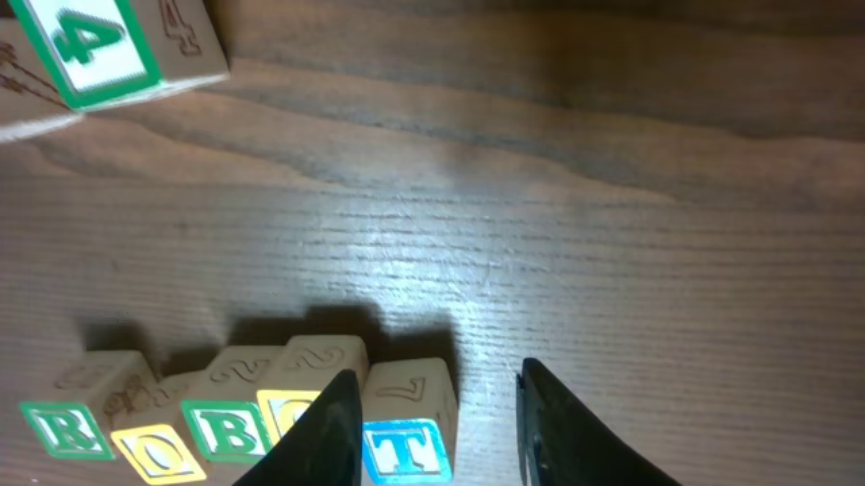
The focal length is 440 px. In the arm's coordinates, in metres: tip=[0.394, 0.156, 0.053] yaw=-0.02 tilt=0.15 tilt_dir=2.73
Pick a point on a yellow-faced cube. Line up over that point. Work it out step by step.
Yellow-faced cube: pixel (316, 357)
Going straight down, the gripper lands at: (453, 277)
Gap right in the picture: about -0.047 m
Gap up in the picture: about -0.029 m
Picture right, in the arm's axes = (cos(yaw), sin(yaw)) = (cos(-0.02), sin(-0.02)) = (1.000, -0.020)
Picture up, in the arm's axes = (-sin(yaw), cos(yaw)) = (0.020, 1.000)
Move = gap right * picture right + gap up * picture up = -0.047 * (1.000, -0.020) + (-0.029) * (0.020, 1.000) = (-0.048, -0.028) m
Target = tip + move = (0.394, 0.156) + (-0.048, -0.028) = (0.346, 0.128) m
Length of the move = sqrt((-0.048)^2 + (-0.028)^2) = 0.056 m
Lined up before the move (within 0.02 m)? 0.056 >= 0.02, so no
